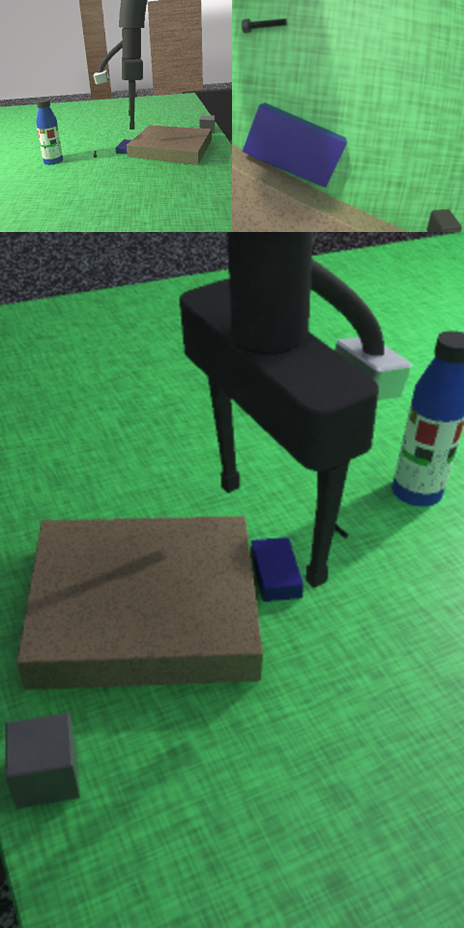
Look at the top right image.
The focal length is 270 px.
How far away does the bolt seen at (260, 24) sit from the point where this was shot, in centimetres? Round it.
Somewhere near 15cm.

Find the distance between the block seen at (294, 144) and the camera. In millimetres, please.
About 156mm from the camera.

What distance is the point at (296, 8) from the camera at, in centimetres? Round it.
16cm or so.

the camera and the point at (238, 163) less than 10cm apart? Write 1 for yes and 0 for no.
0

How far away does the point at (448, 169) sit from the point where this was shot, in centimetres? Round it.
18cm or so.

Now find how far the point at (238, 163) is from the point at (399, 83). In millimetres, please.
113mm

